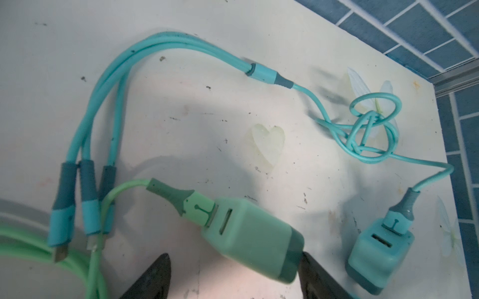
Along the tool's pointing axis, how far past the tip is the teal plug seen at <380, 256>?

0.02 meters

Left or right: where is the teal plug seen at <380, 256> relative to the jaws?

Right

